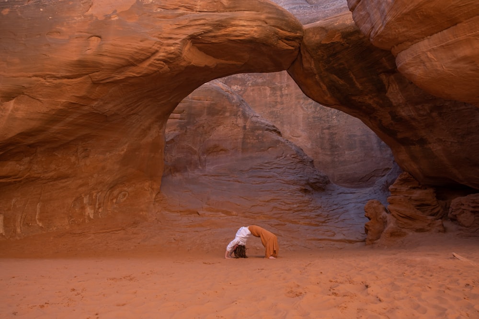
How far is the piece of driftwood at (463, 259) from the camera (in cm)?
546.1
